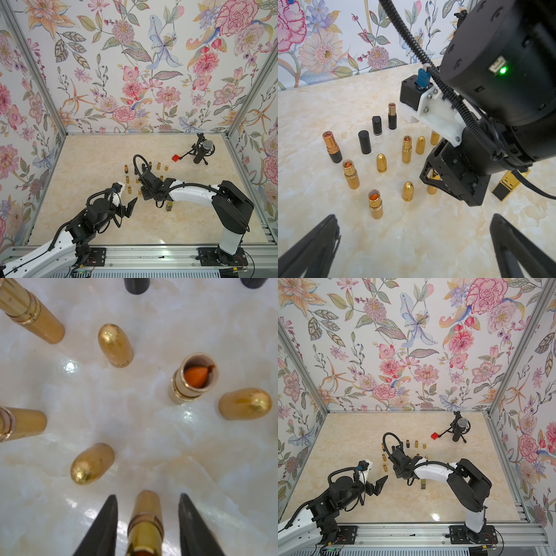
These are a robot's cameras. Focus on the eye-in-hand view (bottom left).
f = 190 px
### How far do the arm's fingertips sit from the uncapped gold lipstick at pixel (145, 526)?
0.3 inches, roughly.

